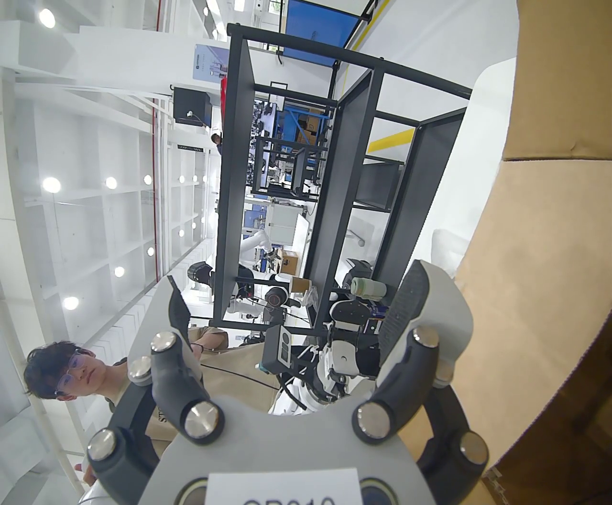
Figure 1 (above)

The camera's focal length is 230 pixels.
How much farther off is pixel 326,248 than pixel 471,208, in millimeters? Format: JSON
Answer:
{"answer_mm": 389}
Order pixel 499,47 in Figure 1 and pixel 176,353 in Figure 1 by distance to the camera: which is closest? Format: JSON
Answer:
{"answer": "pixel 176,353 in Figure 1"}
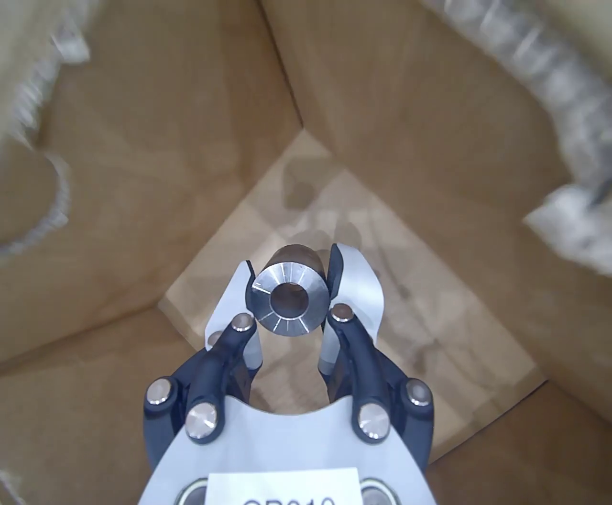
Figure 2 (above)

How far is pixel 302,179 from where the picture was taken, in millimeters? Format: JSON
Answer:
{"answer_mm": 195}
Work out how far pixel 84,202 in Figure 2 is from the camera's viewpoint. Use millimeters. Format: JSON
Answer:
{"answer_mm": 95}
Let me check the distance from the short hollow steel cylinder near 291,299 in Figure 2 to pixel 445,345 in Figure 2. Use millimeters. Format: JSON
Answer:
{"answer_mm": 155}
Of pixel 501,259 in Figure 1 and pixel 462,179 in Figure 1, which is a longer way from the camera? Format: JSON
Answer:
{"answer": "pixel 462,179 in Figure 1"}
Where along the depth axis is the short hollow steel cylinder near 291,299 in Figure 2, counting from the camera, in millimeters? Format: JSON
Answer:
{"answer_mm": 103}
